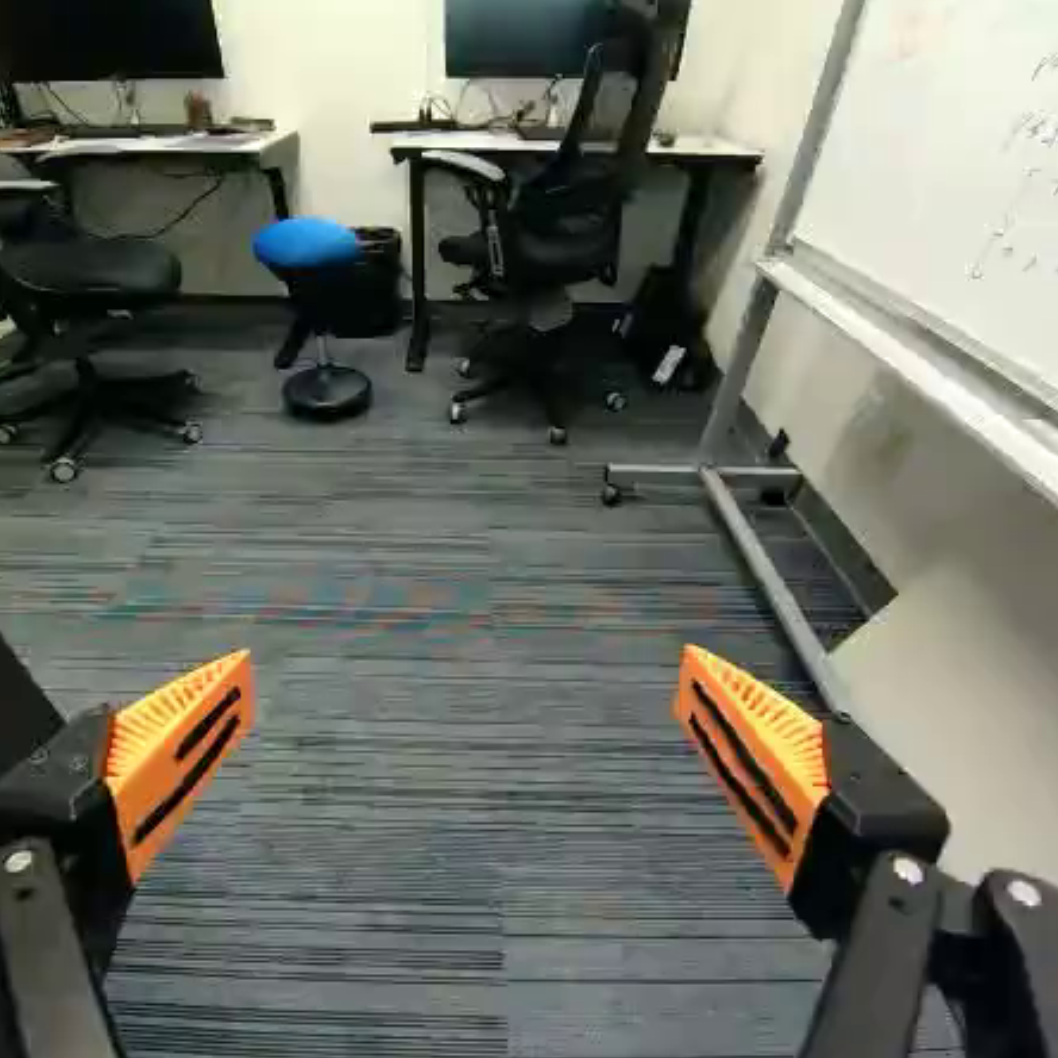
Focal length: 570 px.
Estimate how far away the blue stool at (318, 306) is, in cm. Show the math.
Actual size ≈ 62.3 cm
Opposite edges: (300, 219), (341, 417)
Size in the image = √((341 - 300)² + (417 - 219)²) = 202 px
Depth = focal length · actual size / size in the image = 570 · 62.3 / 202 = 175.8 cm
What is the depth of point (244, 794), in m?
1.011
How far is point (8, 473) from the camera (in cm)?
176.7
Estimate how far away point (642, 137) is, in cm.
147.9
